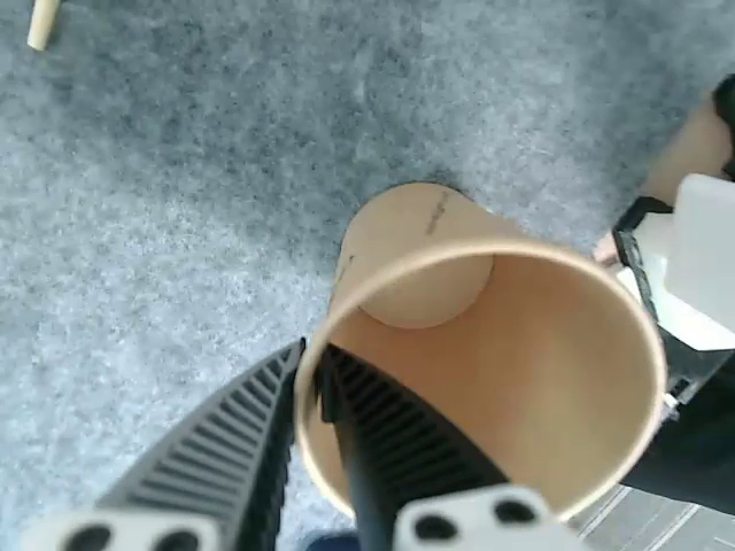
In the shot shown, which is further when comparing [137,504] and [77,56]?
[77,56]

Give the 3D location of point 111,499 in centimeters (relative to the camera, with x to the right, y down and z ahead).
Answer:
(-4.0, 3.5, 8.1)

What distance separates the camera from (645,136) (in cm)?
18.5

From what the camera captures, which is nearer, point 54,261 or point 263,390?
point 263,390

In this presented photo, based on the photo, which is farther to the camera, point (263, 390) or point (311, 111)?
point (311, 111)

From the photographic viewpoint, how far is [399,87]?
0.539ft

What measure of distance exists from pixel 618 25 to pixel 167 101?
144 mm

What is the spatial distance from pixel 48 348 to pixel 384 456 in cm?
14.1

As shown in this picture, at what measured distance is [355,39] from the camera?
0.157 meters

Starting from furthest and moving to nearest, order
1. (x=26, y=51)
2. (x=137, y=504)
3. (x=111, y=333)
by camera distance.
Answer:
(x=111, y=333) > (x=26, y=51) > (x=137, y=504)

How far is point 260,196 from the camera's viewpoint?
170mm

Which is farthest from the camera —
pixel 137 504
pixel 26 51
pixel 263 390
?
pixel 26 51

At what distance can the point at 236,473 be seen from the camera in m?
0.087

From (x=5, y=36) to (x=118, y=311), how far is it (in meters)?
0.087

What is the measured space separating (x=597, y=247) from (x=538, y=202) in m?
0.031

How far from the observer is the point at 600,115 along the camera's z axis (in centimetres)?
17.9

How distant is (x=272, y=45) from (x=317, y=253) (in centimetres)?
6.7

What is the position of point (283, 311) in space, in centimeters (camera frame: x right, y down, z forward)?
(-3.0, 1.3, 18.7)

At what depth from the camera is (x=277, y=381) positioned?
112 mm

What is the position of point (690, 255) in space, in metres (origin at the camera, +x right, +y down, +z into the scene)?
(0.099, -0.006, 0.158)

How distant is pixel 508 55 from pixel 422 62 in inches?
1.12

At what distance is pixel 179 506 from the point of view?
80mm

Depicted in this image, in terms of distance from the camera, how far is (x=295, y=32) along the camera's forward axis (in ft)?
0.503
